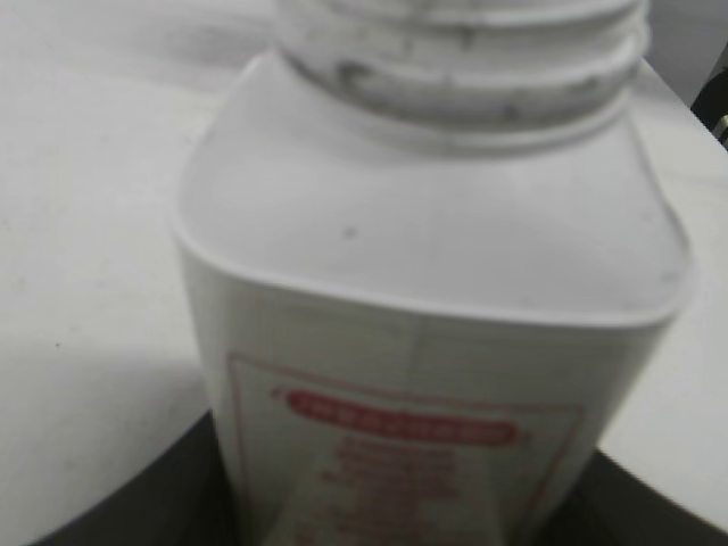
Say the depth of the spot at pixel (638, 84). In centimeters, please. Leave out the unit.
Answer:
34.3
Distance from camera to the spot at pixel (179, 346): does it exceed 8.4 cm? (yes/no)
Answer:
Yes.
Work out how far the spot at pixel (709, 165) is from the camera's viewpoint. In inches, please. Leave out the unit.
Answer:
11.0
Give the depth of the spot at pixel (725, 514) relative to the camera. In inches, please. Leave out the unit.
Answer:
5.5
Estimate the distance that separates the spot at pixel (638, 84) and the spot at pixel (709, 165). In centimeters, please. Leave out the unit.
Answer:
8.6
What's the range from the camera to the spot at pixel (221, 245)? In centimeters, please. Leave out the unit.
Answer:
16.8
